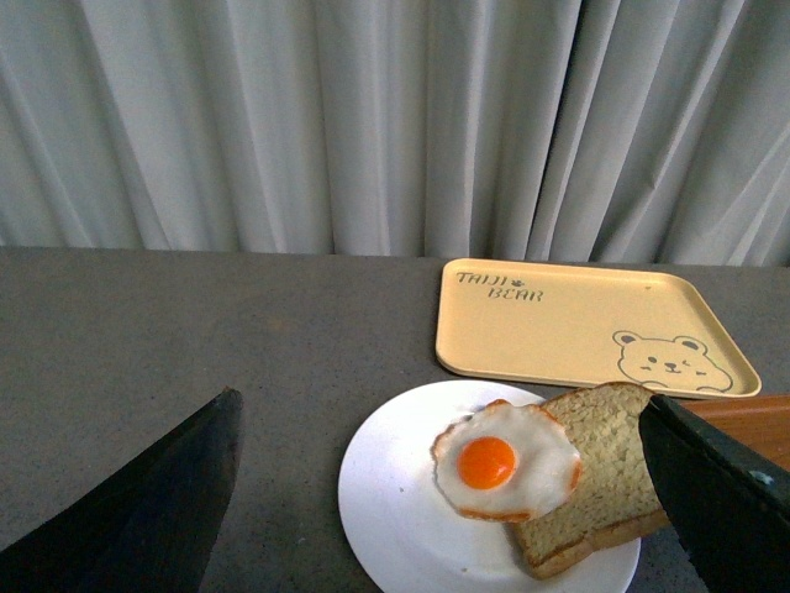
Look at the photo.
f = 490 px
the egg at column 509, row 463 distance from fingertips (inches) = 10.1
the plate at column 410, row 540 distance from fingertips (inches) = 10.4
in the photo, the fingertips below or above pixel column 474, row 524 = above
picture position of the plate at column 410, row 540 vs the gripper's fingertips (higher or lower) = lower
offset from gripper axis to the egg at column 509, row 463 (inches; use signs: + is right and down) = 2.7, 7.5
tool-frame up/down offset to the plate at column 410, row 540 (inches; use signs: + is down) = 9.1
